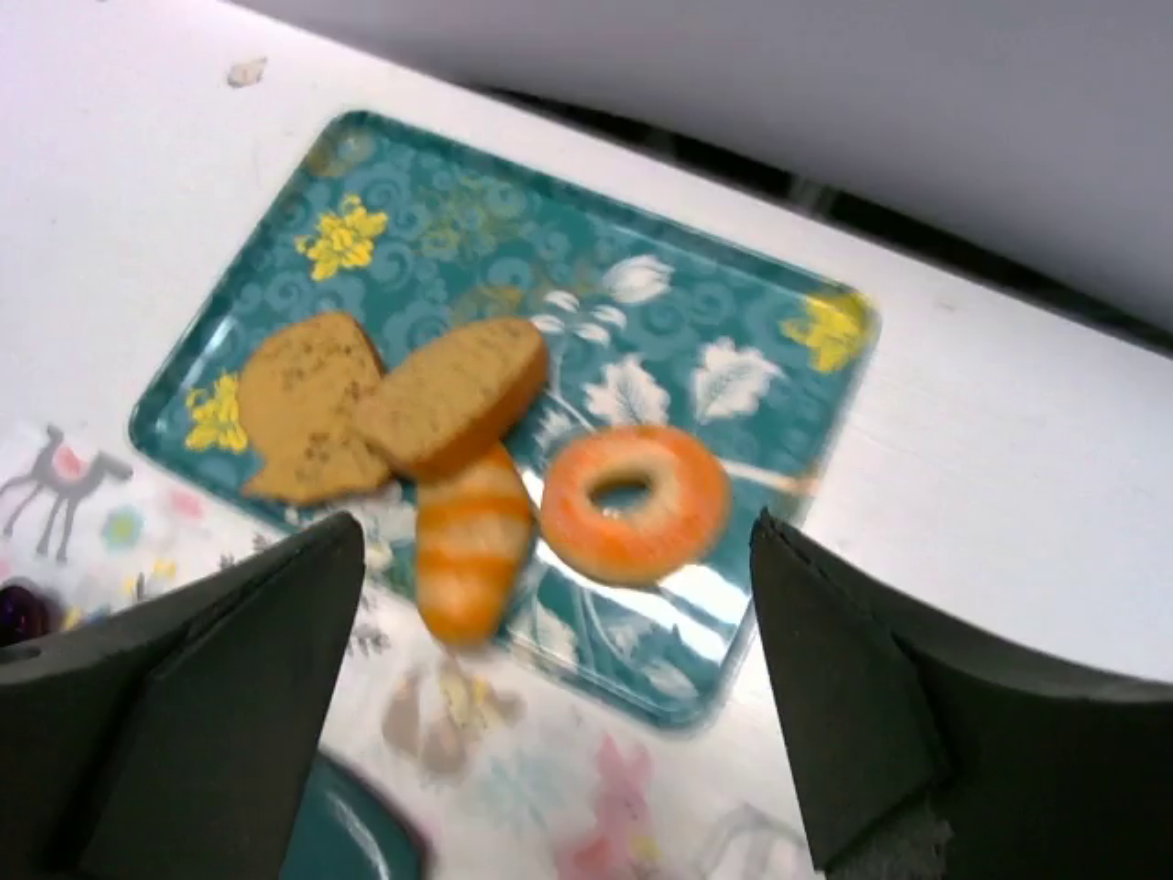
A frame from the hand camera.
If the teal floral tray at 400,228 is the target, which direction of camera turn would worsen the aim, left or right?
Right.

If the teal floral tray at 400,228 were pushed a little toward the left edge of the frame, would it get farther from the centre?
Yes.

